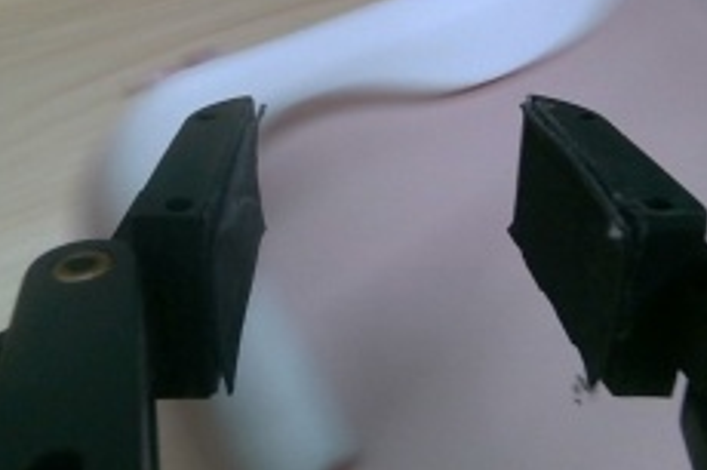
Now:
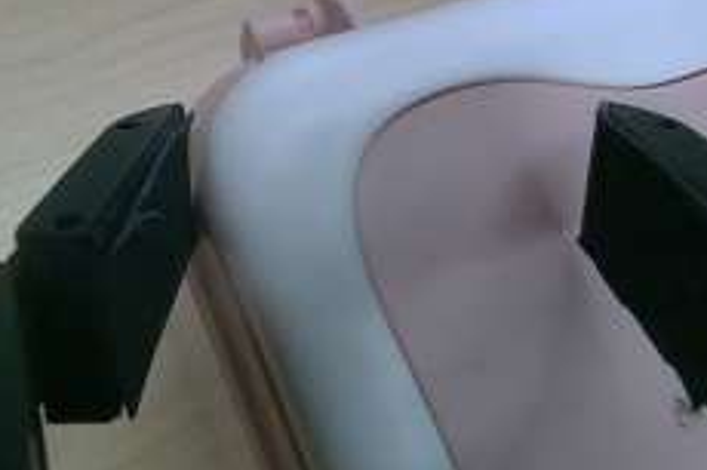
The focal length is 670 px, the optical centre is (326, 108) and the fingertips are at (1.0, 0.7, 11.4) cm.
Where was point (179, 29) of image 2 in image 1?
[87, 102]
